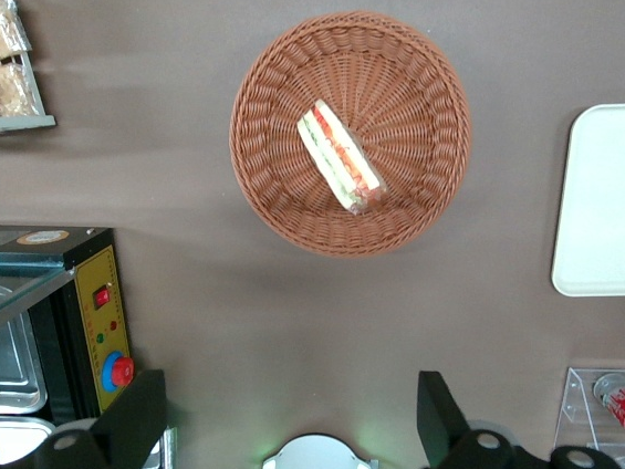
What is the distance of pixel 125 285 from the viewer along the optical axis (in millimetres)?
670

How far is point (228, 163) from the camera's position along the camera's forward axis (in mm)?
599

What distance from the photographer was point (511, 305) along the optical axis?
625 mm

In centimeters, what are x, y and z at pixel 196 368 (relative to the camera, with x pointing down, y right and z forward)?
(22.0, -18.9, 70.5)

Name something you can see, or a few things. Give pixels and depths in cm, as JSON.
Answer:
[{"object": "sandwich", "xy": [340, 157], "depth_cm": 49.3}, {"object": "tray", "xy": [624, 201], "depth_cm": 56.5}, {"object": "basket", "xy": [413, 69], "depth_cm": 52.3}]

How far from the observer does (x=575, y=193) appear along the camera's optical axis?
1.859 ft

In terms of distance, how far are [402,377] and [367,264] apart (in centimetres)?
20.2

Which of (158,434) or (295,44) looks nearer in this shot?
(158,434)

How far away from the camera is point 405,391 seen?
0.69 metres

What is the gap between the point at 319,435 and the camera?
2.329ft

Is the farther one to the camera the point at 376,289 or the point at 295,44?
the point at 376,289

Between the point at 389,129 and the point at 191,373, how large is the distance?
19.50 inches

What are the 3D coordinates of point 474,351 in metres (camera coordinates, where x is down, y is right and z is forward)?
(0.181, 0.251, 0.653)

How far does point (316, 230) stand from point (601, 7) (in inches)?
17.30

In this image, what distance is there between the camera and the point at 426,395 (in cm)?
13.1

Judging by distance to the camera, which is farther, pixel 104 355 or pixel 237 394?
pixel 237 394

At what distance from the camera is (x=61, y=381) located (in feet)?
1.88

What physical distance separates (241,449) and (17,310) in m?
0.46
